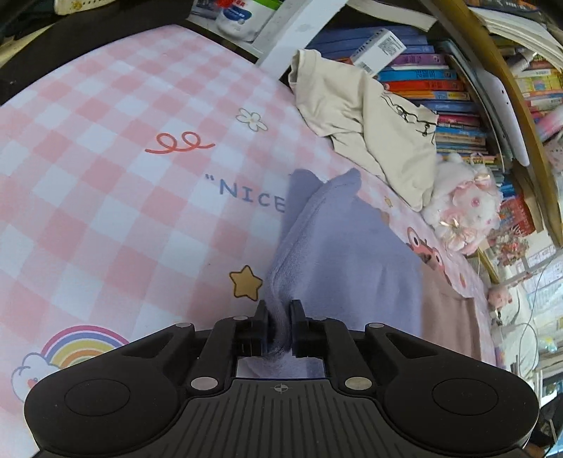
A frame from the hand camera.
Operator: What's the distance to point (124, 273) from the camera position? Round it.
Robot: 13 cm.
Operator: How far is the cream shirt at (359, 116) from the mat at (106, 183)? Round it.
Robot: 35 cm.
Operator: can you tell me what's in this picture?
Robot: a black gripper is at a bluish-purple piece of fabric on a pink checked surface, with a cream cloth, a plush toy and stacks of books further back.
Operator: Hey, which is nearer the camera, the cream shirt at (359, 116) or point (300, 139)?
Robot: Point (300, 139).
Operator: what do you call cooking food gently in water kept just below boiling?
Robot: simmering or poaching
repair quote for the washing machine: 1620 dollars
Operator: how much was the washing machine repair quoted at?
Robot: it was quoted at 1620 dollars.
Operator: Tell me the distance from the camera to the mat at (106, 183). Round it.
Robot: 14 cm.
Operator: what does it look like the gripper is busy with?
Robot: it seems to be folding or handling a piece of cloth on a bed or mat.
